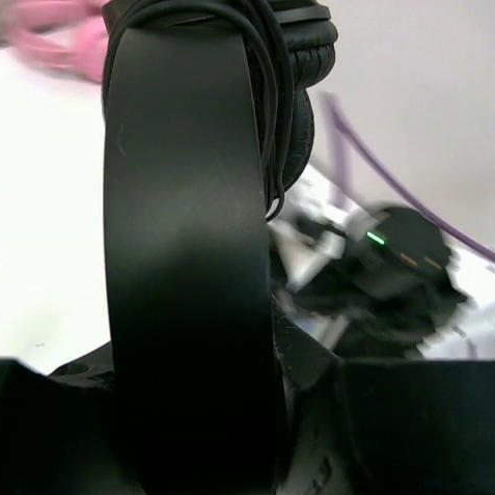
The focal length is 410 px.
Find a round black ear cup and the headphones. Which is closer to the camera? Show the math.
Round black ear cup: pixel (310, 40), depth: about 11.7 cm
Headphones: pixel (27, 18), depth: about 67.3 cm
Comparison: 11.7 < 67.3
Closer to the camera: round black ear cup
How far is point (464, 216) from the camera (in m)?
0.694
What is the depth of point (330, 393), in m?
0.035
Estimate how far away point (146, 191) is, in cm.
6.2
